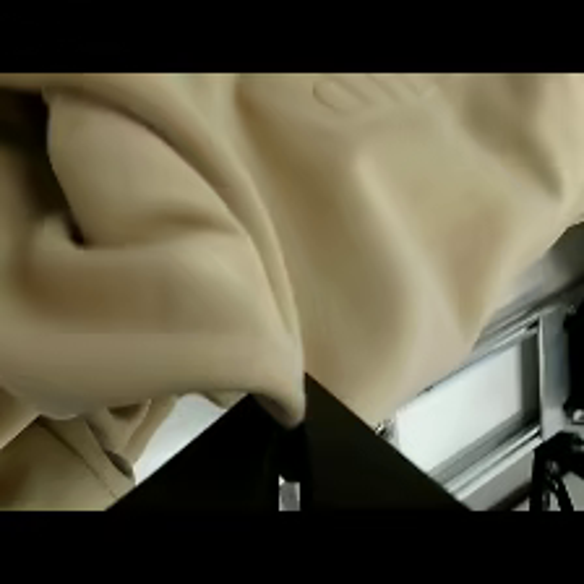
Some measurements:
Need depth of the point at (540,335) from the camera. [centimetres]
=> 57.4 centimetres
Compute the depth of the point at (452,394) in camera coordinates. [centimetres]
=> 53.2 centimetres
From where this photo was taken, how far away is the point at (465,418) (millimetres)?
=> 549 millimetres
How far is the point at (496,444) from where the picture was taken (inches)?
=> 23.0 inches
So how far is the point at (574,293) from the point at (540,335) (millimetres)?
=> 54 millimetres
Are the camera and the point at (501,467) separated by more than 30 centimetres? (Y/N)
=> Y
